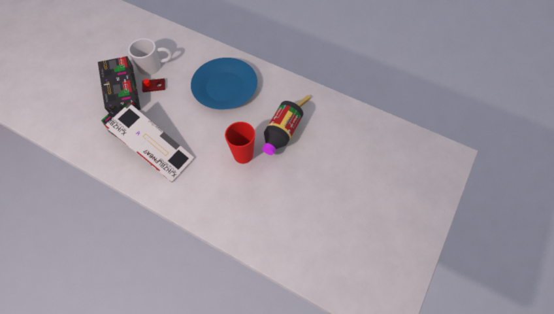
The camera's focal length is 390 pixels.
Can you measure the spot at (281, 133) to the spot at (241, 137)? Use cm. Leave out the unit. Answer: 10.0
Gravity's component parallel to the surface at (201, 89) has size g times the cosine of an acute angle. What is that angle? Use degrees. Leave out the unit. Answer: 65
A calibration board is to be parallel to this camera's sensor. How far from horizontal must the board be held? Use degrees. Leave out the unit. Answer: 29
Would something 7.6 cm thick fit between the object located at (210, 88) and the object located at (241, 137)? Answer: Yes.
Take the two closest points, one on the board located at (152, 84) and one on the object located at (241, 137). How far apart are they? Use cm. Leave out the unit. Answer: 28.0
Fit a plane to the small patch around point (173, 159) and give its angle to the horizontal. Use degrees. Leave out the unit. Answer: 22
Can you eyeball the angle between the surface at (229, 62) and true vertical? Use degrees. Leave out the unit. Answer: 64
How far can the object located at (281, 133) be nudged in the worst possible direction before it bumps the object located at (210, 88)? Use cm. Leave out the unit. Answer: 8.5
